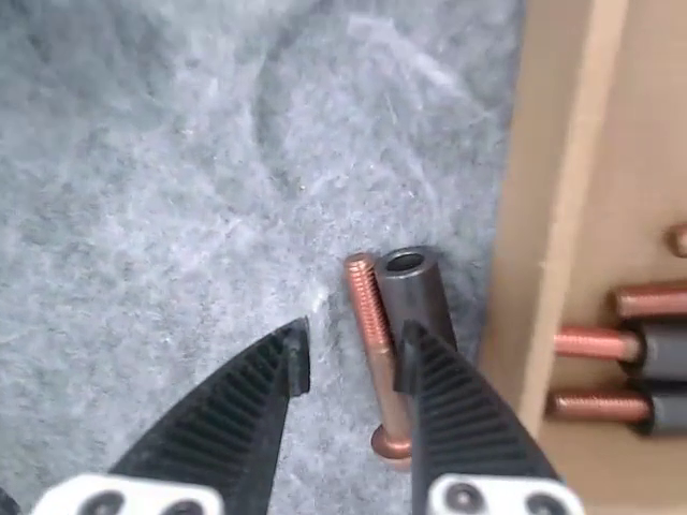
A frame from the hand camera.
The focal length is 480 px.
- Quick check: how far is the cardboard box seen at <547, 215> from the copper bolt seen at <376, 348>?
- about 64 millimeters
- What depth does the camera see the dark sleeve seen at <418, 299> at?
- about 131 millimeters
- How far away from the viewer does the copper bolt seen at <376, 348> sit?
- about 141 millimeters
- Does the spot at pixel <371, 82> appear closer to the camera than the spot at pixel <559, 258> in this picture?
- no
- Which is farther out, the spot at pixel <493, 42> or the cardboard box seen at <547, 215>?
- the spot at pixel <493, 42>
